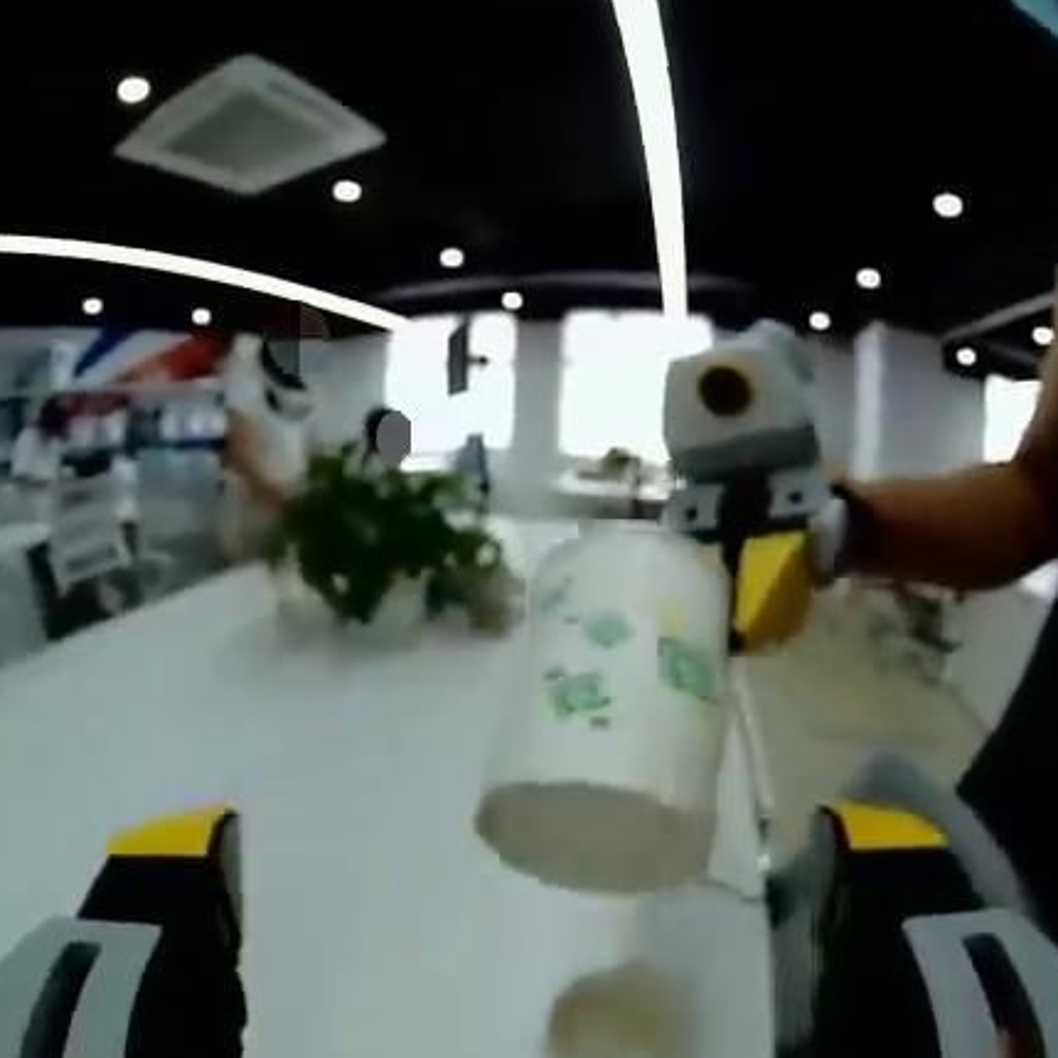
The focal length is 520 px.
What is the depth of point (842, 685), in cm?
231.6
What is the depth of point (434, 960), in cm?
31.3
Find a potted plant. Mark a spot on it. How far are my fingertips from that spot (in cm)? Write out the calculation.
Where the fingertips would meet: at (504, 795), depth ≈ 12.4 cm
Potted plant: at (392, 542), depth ≈ 77.4 cm
Forward = object depth - fingertip depth = 77.4 - 12.4 = 65.0 cm
Right of the fingertips ≈ -18.3 cm
Down from the fingertips ≈ -12.8 cm
Straight-line distance = sqrt(forward^2 + right^2 + down^2) = sqrt(65.0^2 + (-18.3)^2 + (-12.8)^2) = 68.7 cm
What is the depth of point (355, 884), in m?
0.379
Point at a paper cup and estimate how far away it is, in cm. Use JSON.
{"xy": [604, 793], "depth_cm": 10.7}
